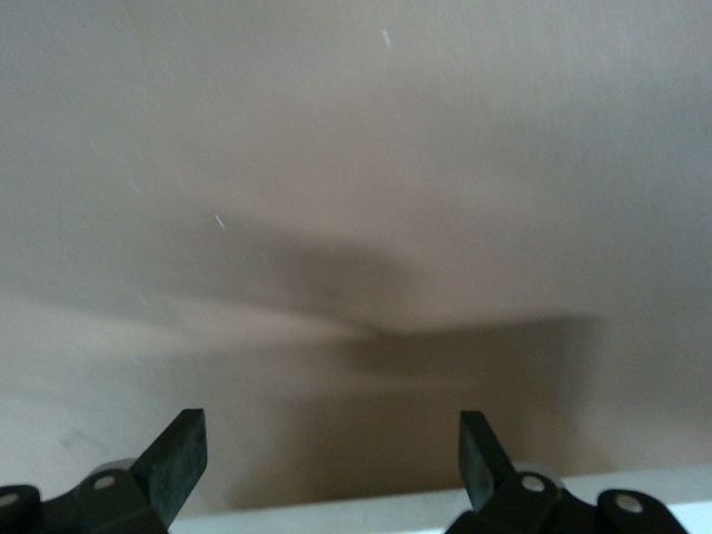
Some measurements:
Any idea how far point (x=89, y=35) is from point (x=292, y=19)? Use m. 0.069
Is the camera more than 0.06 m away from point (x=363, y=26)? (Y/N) Y.
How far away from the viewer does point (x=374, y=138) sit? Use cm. 16.2
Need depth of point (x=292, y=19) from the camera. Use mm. 142
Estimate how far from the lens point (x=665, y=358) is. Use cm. 21.8
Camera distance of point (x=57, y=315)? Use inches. 8.2
